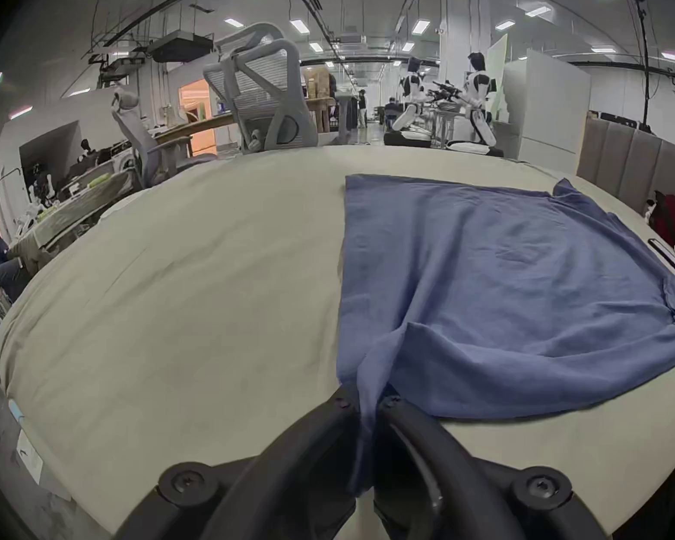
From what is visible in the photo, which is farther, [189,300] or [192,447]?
[189,300]

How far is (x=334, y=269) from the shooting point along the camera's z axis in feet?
0.741

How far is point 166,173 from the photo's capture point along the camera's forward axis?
4.046 ft

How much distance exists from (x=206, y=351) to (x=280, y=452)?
0.404 feet

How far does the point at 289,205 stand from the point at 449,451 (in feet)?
1.210

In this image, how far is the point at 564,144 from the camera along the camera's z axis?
1925 mm

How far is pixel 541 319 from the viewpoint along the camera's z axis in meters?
0.142

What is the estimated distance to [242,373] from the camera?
144 millimetres

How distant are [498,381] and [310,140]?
3.807 feet

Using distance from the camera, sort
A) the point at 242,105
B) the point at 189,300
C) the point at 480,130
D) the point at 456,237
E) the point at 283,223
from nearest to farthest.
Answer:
the point at 189,300 < the point at 456,237 < the point at 283,223 < the point at 242,105 < the point at 480,130

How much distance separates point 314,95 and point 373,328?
6.477 ft

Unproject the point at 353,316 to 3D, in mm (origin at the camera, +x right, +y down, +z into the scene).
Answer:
(11, 33, 174)

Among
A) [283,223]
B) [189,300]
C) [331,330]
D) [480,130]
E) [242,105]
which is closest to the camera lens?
[331,330]

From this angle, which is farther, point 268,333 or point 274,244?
point 274,244

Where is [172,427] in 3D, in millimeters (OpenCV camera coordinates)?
(-105, 94, 110)

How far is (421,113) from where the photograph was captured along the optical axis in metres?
3.161

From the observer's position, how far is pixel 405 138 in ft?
10.292

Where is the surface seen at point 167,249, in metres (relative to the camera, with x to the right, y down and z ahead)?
(-0.239, -0.031, 0.295)

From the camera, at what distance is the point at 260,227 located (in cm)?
31.6

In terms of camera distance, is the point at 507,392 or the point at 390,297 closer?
the point at 507,392

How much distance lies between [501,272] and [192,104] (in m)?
8.149

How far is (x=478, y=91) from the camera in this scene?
196.2 cm
